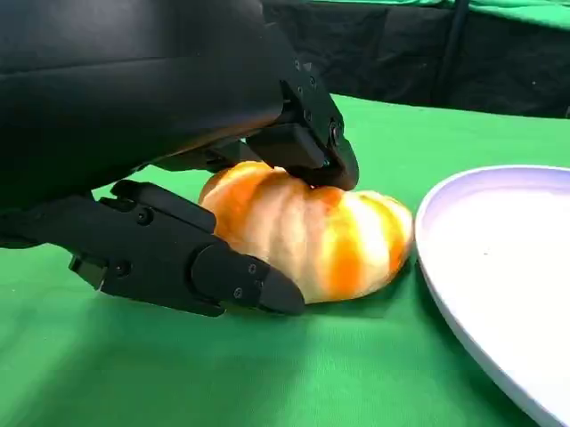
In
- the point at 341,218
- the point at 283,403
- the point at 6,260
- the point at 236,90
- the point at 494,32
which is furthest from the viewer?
the point at 494,32

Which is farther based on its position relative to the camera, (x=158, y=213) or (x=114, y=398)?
(x=114, y=398)

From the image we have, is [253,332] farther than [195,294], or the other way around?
[253,332]

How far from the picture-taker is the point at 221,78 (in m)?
0.07

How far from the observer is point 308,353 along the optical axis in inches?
5.10

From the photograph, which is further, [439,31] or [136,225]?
[439,31]

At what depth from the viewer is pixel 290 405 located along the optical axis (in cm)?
11.3

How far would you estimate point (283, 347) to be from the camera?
0.431ft

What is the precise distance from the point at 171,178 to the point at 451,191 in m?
0.18

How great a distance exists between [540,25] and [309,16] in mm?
422

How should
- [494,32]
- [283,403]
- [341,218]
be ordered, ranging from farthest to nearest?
[494,32], [341,218], [283,403]

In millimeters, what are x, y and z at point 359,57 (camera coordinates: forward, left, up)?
(735, -146, 333)

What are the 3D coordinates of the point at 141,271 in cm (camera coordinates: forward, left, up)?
(8.4, 3.6, -1.4)

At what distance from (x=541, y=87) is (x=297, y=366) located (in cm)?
75.3

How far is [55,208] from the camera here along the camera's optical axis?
0.07 meters

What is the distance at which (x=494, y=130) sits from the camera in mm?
343

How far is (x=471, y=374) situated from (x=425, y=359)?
0.052 feet

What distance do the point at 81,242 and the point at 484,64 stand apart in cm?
76.4

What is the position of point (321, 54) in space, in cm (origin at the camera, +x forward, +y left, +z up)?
(76.6, -6.8, 35.3)

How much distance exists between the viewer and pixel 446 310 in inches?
4.92

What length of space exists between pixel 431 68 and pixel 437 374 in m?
0.70

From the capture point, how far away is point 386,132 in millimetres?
328

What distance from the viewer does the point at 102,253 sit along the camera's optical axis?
0.255 ft
